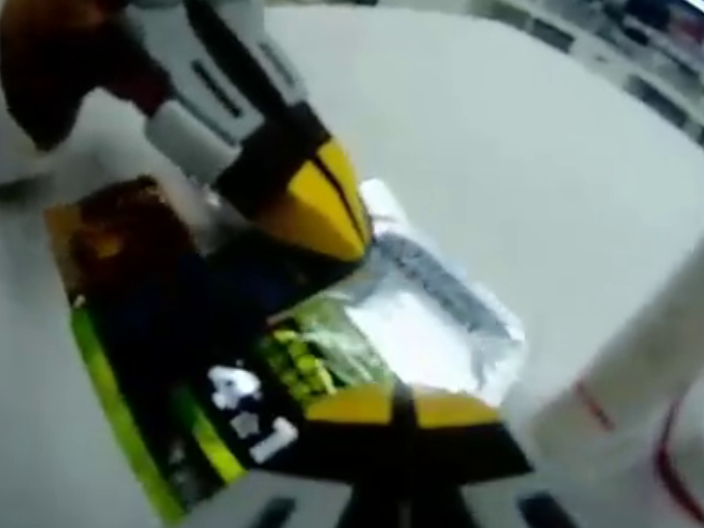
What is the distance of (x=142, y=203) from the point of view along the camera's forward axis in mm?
164

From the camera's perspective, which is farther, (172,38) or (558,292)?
(558,292)

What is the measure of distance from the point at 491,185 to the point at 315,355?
0.172 meters

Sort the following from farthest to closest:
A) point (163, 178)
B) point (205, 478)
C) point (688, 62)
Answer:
point (688, 62) > point (163, 178) > point (205, 478)

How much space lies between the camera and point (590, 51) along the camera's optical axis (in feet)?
5.306

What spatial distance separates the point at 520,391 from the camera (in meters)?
0.141

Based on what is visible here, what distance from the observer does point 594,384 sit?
9.4 cm

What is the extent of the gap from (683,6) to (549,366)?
516.7cm

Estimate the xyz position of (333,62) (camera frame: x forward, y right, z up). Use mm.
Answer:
(330, -22, 193)

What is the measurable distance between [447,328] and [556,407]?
0.191ft

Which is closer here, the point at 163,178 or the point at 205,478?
the point at 205,478

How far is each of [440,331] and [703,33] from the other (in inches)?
207.32

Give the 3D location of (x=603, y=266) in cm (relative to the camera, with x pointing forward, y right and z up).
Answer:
(20.6, 16.1, -0.6)

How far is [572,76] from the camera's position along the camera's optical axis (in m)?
0.581

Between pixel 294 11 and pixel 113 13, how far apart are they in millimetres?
454

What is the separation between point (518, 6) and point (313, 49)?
2504mm

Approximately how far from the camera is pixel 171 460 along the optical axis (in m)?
0.098

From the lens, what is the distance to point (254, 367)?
127 millimetres

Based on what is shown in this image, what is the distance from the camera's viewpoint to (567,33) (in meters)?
1.845

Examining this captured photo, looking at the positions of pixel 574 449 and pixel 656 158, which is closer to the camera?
pixel 574 449

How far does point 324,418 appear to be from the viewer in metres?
0.094

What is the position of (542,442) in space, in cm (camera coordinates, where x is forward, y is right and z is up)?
(11.7, 6.7, -6.9)

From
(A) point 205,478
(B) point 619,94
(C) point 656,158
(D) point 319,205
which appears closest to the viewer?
(A) point 205,478
